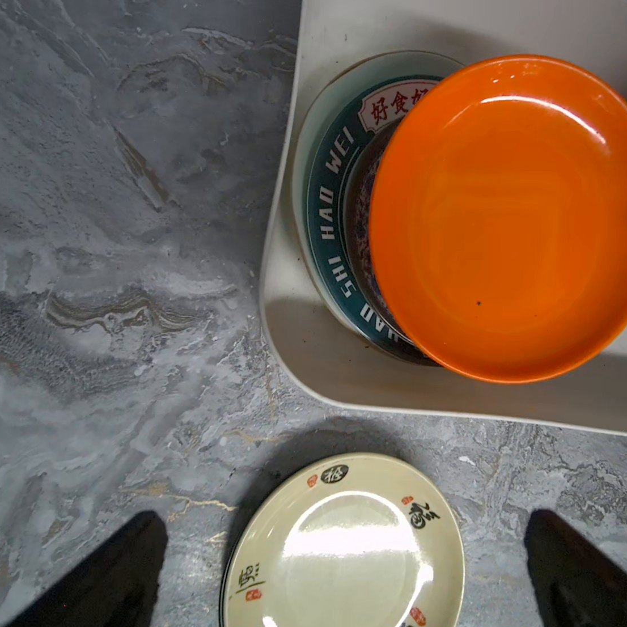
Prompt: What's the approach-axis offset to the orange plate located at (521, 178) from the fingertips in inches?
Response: ~6.0 inches

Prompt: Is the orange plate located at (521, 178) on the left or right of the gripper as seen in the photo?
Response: Right

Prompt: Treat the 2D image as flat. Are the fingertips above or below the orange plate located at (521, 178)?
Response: Below

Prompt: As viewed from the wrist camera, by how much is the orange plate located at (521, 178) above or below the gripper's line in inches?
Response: 2.3 inches up

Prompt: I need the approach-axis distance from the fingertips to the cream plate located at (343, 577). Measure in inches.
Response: ~3.7 inches

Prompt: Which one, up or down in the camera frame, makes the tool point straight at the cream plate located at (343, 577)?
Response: Down

